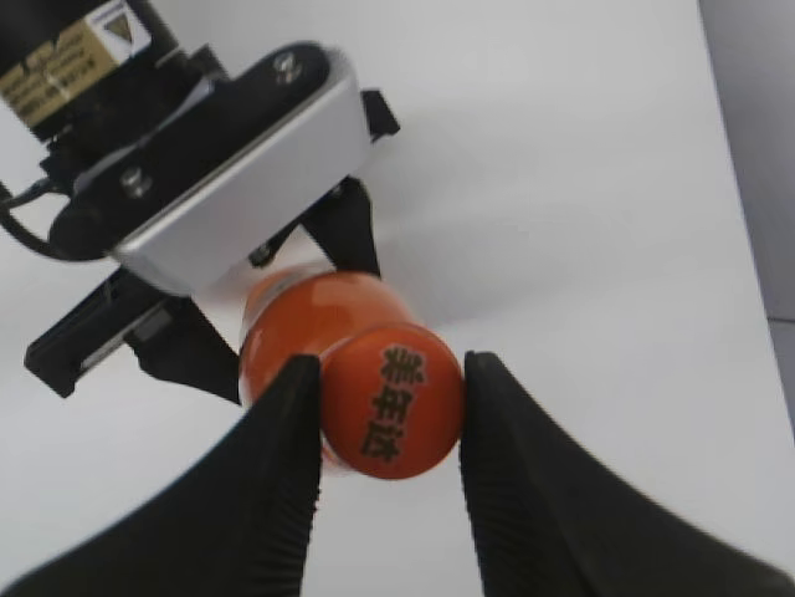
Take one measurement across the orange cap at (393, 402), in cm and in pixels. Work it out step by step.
Real size ≈ 2.8 cm
Edges: (393, 325), (393, 479)
Apparent size = 479 - 325 = 154 px
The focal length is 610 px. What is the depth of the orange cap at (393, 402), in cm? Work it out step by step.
Depth = focal length * real size / apparent size = 610 * 2.8 / 154 = 11.1 cm
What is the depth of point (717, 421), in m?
0.41
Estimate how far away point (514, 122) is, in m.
0.38
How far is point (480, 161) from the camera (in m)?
0.38
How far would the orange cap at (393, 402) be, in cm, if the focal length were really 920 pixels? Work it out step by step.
Depth = focal length * real size / apparent size = 920 * 2.8 / 154 = 16.7 cm
